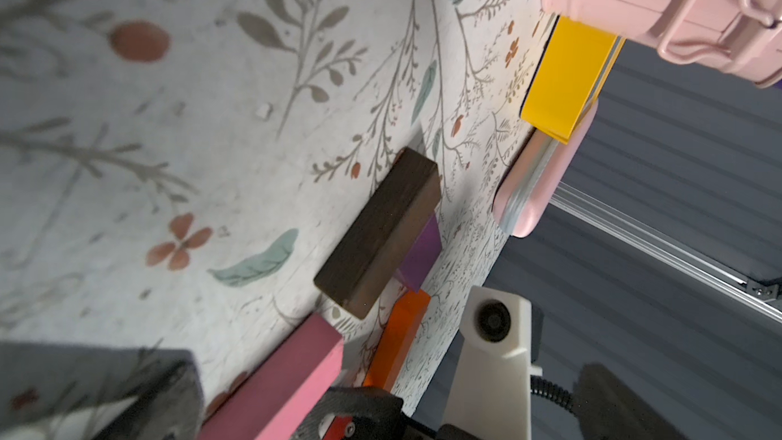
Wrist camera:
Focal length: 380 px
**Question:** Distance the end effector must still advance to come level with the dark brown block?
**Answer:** Approximately 0.044 m

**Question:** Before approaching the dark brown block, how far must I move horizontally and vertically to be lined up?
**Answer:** 0.007 m left and 0.004 m up

